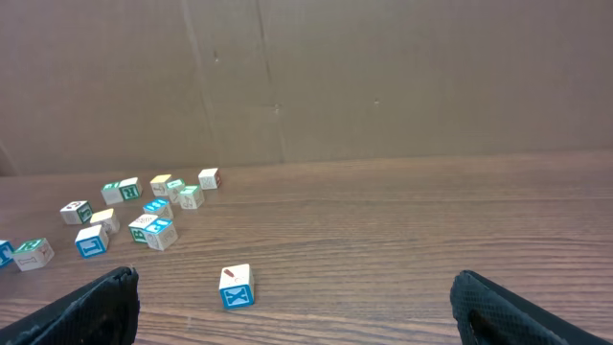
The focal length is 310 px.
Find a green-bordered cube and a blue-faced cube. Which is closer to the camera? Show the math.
Green-bordered cube: at (78, 212), depth ≈ 51.5 cm
Blue-faced cube: at (92, 239), depth ≈ 43.2 cm
Compare the depths: 43.2 < 51.5
Answer: blue-faced cube
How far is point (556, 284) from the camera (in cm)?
29.9
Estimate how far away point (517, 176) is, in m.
0.486
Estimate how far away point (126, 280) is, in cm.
8.3
